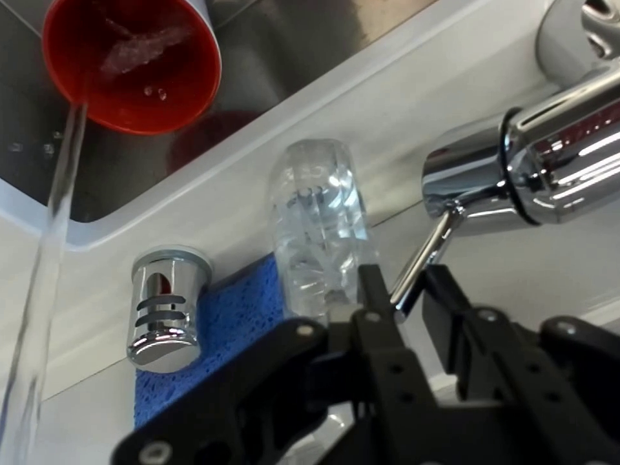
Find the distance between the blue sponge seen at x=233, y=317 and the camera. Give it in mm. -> 265 mm.
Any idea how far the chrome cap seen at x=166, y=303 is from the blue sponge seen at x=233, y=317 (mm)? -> 38 mm.
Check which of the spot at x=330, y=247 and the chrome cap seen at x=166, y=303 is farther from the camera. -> The chrome cap seen at x=166, y=303.
